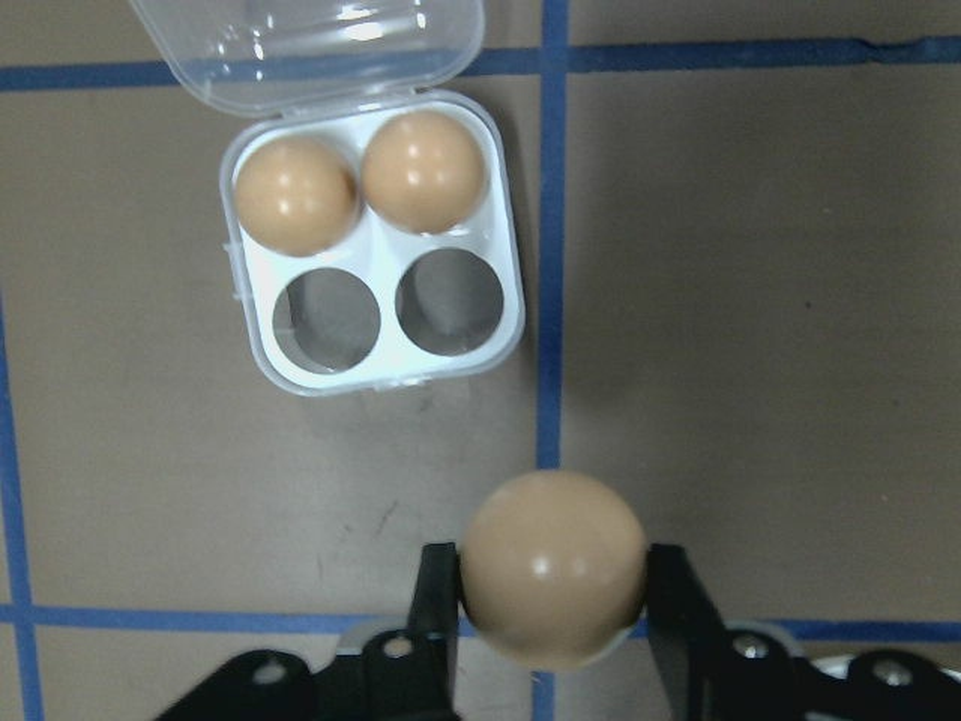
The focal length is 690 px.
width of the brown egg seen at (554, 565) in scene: 0.037 m.
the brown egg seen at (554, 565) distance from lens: 0.131 m.
